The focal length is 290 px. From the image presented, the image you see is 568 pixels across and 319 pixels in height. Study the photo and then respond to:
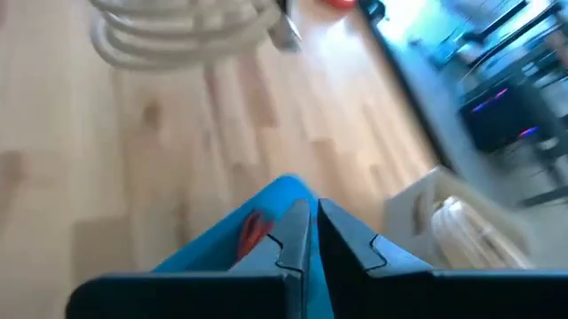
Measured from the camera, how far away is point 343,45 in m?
0.56

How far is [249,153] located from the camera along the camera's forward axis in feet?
1.11

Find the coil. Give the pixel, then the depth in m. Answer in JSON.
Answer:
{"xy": [177, 27], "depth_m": 0.373}

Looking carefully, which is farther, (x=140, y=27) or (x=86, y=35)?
(x=140, y=27)

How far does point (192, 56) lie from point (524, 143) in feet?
10.93

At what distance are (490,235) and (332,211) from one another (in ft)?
1.14

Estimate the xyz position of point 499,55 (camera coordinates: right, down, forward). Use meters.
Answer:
(2.178, -1.098, 2.949)

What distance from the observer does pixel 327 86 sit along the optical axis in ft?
1.55

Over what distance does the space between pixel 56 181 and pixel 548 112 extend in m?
3.19

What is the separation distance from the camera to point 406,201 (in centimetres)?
36.6

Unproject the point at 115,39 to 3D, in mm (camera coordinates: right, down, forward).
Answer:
(-196, -137, 319)

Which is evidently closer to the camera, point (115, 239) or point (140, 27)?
point (115, 239)

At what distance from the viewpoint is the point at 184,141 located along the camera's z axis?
30.4 centimetres

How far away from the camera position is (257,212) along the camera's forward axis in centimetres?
26.4

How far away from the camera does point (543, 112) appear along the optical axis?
7.710 feet

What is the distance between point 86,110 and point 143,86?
0.204 ft

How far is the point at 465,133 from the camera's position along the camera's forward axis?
2.66 meters

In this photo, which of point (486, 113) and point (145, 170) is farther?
point (486, 113)
